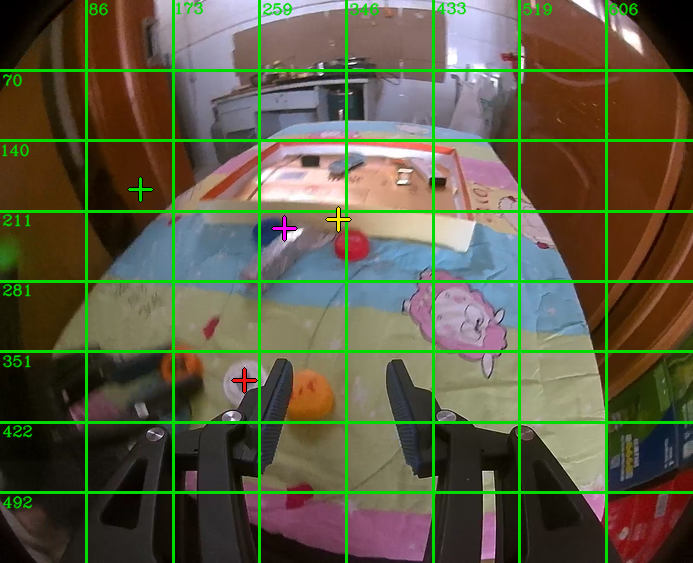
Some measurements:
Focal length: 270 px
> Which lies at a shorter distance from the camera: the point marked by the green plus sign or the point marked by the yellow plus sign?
The point marked by the yellow plus sign
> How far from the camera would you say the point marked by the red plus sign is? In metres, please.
0.145m
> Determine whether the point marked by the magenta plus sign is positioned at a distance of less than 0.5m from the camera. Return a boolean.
True
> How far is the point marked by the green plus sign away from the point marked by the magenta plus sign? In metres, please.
0.268m
